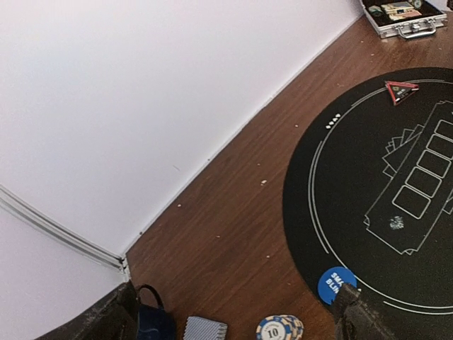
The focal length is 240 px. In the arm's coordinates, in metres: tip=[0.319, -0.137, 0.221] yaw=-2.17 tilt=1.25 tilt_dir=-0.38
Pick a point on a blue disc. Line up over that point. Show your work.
Blue disc: at (335, 276)
Spot straight below the gripper: (334, 329)
Gap right in the image ≈ 0.013 m
Gap up in the image ≈ 0.064 m
Image right, in the arm's axes = (cos(yaw), sin(yaw)) = (cos(-2.17), sin(-2.17)) = (-0.564, -0.826)
Image up, in the arm's axes = (-sin(yaw), cos(yaw)) = (0.826, -0.564)
Move = gap right × image right + gap up × image up = 0.013 × (-0.564, -0.826) + 0.064 × (0.826, -0.564) = (0.046, -0.047) m
Goal = tip + move = (0.319, -0.137) + (0.046, -0.047) = (0.365, -0.184) m
Length of the move = √(0.046² + (-0.047)²) = 0.066 m
Lined up before moving (within 0.02 m)? 0.066 ≥ 0.02, so no
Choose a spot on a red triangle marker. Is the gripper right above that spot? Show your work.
Red triangle marker: at (400, 91)
Spot straight below the gripper: (334, 329)
Gap right in the image ≈ 0.232 m
Gap up in the image ≈ 0.328 m
Image right, in the arm's axes = (cos(yaw), sin(yaw)) = (cos(-2.17), sin(-2.17)) = (-0.564, -0.826)
Image up, in the arm's axes = (-sin(yaw), cos(yaw)) = (0.826, -0.564)
Move = gap right × image right + gap up × image up = 0.232 × (-0.564, -0.826) + 0.328 × (0.826, -0.564) = (0.140, -0.377) m
Goal = tip + move = (0.319, -0.137) + (0.140, -0.377) = (0.459, -0.514) m
Length of the move = √(0.140² + (-0.377)²) = 0.402 m
Lined up (within 0.02 m)? 0.402 ≥ 0.02, so no
